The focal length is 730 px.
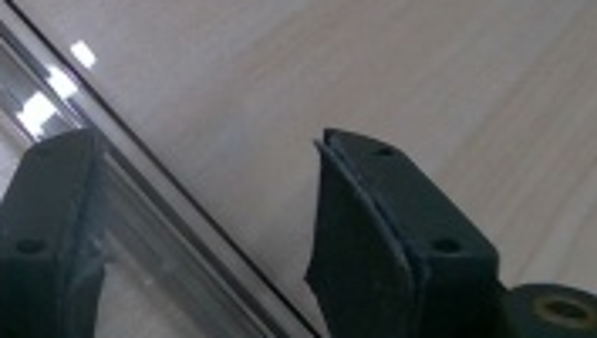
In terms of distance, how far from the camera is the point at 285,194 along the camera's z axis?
129 mm

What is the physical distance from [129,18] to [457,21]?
71mm

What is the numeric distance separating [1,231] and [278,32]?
0.267ft

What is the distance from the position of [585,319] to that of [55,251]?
49 millimetres

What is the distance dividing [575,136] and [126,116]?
94mm

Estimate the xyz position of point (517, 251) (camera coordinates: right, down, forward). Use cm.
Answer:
(3.9, 1.5, 14.7)

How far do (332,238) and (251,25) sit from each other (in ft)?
0.188

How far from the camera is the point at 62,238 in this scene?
0.230 ft

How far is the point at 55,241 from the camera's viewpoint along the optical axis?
0.069 meters

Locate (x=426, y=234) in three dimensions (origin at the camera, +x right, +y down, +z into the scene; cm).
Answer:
(1.2, 0.6, 7.7)

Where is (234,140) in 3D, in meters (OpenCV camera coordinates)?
(-0.012, -0.005, 0.128)

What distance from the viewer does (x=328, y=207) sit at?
0.095 m

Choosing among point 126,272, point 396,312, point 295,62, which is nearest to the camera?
point 396,312

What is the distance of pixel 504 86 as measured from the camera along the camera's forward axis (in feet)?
0.527

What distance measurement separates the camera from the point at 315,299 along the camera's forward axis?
125 millimetres

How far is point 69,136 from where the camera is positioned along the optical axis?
0.090 meters

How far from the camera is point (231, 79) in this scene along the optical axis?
132 mm

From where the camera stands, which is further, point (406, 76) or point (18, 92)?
point (406, 76)

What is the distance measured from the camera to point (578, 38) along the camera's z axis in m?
0.175

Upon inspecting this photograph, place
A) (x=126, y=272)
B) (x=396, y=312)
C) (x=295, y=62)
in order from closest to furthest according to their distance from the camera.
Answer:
(x=396, y=312)
(x=126, y=272)
(x=295, y=62)

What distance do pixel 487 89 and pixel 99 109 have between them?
0.265 ft

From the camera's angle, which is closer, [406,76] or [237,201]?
[237,201]

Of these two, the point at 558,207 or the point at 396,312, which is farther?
the point at 558,207
